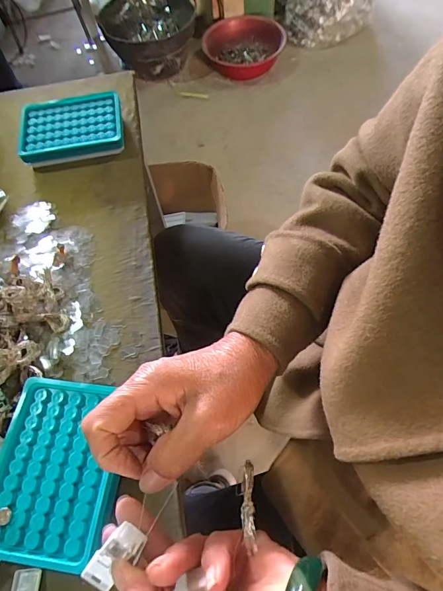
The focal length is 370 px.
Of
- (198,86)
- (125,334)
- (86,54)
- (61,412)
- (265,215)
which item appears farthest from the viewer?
(86,54)

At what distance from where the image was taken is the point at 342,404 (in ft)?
0.69

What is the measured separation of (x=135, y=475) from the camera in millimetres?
211

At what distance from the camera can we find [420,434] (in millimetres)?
181

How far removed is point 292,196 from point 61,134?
0.99m

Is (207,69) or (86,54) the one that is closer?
(207,69)

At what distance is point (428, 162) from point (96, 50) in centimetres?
206.6

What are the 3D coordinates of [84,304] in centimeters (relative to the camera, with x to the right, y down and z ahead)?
(-14.3, 0.9, 38.8)

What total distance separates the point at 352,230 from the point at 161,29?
73.83 inches

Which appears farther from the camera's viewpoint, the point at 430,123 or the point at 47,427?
the point at 47,427

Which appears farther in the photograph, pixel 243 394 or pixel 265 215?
pixel 265 215

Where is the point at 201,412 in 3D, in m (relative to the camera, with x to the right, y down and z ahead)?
(-0.011, 0.069, 0.218)

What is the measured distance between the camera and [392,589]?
18.4 cm

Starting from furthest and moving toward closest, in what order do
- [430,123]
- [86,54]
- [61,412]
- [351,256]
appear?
[86,54] > [61,412] > [351,256] > [430,123]

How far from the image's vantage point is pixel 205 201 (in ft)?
3.80

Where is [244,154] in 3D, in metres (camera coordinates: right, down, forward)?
(0.088, -0.545, 1.433)

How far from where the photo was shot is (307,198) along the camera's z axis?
0.32 meters

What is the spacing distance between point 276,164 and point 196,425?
1.41 metres

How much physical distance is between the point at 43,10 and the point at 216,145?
1279 mm

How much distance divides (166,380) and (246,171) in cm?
126.6

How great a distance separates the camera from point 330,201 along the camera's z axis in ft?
0.99

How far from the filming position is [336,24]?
1.59 meters

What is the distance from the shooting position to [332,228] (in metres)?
0.30
